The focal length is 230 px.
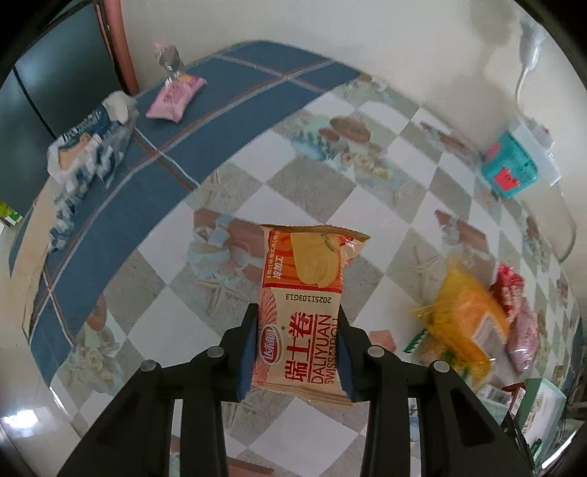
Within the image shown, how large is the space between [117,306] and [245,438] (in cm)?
15.1

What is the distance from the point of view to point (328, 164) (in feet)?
0.692

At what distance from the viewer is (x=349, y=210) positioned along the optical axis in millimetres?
195

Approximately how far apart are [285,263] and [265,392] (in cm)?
10.4

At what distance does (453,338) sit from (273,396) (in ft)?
0.444

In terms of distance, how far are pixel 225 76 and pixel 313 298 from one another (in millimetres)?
362

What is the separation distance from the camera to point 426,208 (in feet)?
0.678

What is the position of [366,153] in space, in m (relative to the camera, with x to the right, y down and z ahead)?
(0.081, -0.108, 0.222)

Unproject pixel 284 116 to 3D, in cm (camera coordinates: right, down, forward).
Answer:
(-1.0, -16.1, 23.2)

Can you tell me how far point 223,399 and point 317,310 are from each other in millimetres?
54

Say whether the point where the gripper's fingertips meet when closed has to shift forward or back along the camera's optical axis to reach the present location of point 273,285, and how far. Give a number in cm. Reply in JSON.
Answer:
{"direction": "back", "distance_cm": 2.7}

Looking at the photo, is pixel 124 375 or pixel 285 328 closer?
pixel 285 328

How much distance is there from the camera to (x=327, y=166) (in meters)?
0.210

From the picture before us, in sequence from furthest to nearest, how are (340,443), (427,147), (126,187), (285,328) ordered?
(427,147) > (126,187) > (340,443) > (285,328)

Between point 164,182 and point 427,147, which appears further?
point 427,147

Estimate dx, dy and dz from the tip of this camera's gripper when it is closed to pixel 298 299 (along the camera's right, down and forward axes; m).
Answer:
(0.003, -0.014, -0.032)

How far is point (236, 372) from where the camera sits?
0.066 meters

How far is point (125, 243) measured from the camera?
0.165 m

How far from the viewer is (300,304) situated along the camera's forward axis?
97mm

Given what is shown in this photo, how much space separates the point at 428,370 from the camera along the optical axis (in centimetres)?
6.3

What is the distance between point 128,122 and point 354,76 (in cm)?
35.4

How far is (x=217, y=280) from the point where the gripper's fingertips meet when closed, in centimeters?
6.8

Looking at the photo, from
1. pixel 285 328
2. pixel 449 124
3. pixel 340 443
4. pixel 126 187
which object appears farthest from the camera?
pixel 449 124

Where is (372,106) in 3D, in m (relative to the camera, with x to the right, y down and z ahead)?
(0.114, -0.207, 0.259)

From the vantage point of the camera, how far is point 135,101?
0.683 feet

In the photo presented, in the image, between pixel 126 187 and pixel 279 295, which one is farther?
pixel 126 187

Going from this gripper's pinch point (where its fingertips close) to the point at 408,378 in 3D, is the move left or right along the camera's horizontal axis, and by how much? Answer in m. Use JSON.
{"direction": "right", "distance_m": 0.040}
